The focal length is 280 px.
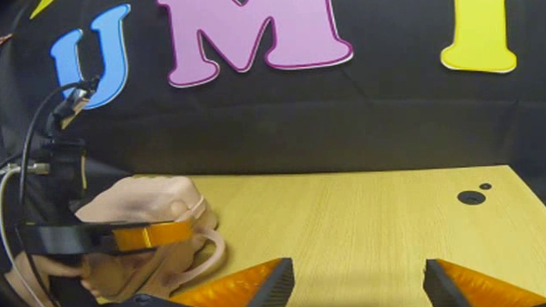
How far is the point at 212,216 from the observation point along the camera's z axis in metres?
0.490

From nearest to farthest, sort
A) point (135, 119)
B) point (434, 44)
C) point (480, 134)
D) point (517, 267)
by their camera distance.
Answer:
1. point (517, 267)
2. point (434, 44)
3. point (480, 134)
4. point (135, 119)

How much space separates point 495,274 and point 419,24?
48.2cm

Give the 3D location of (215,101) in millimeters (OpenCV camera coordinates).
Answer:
(-123, -119, 548)

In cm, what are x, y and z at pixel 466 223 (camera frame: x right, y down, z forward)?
(31.4, 13.4, 35.1)

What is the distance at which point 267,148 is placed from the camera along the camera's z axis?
59.4cm

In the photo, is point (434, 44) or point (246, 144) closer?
point (434, 44)

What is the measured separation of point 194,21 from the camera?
0.464 metres

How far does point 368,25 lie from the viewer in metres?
0.401

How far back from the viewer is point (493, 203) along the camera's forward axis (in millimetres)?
370

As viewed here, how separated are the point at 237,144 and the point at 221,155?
5.8cm

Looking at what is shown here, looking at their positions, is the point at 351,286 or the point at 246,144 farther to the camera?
the point at 246,144

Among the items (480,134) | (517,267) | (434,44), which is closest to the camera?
(517,267)

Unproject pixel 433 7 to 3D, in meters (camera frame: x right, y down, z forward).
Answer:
(0.256, -0.304, 0.349)

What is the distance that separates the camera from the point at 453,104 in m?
0.436

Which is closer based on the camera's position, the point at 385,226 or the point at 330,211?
the point at 385,226

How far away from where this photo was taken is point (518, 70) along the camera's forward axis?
1.155ft

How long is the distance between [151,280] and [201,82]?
0.413 m

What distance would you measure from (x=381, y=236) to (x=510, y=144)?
413mm

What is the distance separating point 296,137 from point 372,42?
26.2cm

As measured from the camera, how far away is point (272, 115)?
54.1 centimetres

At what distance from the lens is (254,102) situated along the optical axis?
1.746 ft

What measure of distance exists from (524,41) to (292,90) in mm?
492
